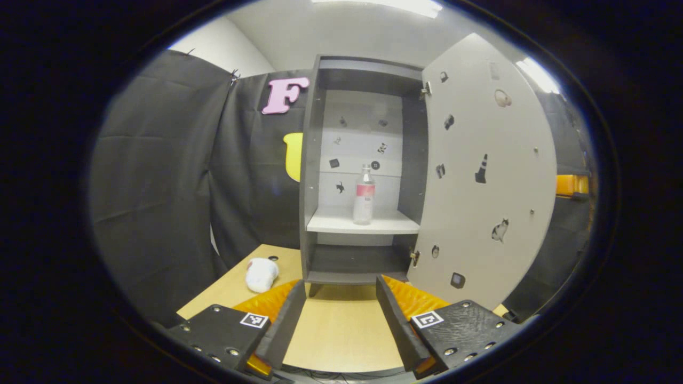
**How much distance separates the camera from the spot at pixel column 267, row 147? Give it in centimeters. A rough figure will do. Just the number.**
93

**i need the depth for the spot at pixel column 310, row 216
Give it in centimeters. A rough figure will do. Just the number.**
57

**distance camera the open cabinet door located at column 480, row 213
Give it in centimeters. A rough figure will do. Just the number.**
25

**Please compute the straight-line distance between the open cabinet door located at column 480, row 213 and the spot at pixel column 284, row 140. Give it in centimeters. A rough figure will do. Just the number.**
100

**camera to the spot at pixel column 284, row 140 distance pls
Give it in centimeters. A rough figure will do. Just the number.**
92

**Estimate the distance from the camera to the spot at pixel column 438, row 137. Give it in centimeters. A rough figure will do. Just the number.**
41

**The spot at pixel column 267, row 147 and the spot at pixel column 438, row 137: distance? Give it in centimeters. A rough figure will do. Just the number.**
90

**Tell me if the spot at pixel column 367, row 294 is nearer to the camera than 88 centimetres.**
yes

